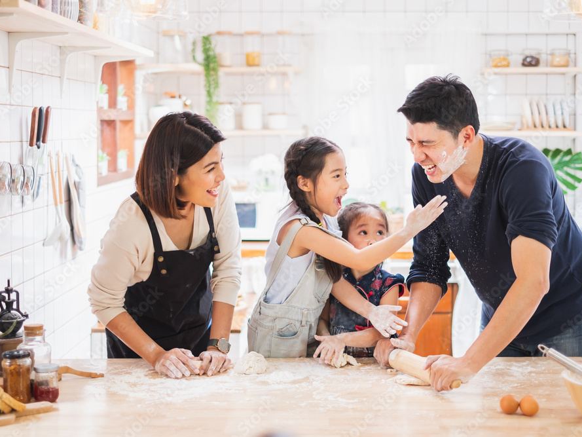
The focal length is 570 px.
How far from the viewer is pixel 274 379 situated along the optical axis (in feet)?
4.67

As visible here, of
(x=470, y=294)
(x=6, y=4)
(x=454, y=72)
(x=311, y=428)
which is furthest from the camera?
(x=454, y=72)

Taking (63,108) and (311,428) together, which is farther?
(63,108)

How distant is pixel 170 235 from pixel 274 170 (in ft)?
8.08

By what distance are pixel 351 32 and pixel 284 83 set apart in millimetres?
595

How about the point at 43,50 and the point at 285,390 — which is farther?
the point at 43,50

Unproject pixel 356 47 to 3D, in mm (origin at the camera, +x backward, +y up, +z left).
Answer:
(-4098, 1222, -468)

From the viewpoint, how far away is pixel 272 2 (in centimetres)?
411

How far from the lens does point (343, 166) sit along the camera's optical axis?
5.78ft

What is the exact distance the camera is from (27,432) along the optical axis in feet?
3.82

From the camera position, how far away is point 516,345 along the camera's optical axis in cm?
165

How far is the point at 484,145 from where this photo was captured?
5.02 feet

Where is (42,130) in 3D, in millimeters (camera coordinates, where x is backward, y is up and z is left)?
(-2101, 324, 913)

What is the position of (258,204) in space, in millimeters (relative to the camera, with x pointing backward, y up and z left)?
(-4129, 99, 236)

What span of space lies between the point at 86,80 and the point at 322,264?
64.3 inches

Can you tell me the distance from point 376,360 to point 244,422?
0.52 metres

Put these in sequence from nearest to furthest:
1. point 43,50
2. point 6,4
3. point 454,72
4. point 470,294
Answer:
point 6,4
point 43,50
point 470,294
point 454,72

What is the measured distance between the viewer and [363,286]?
1.84 m

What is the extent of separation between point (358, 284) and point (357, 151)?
252cm

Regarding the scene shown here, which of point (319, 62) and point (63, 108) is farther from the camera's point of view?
point (319, 62)

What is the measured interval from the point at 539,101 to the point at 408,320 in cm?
290

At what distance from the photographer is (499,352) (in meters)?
1.33

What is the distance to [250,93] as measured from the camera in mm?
4199
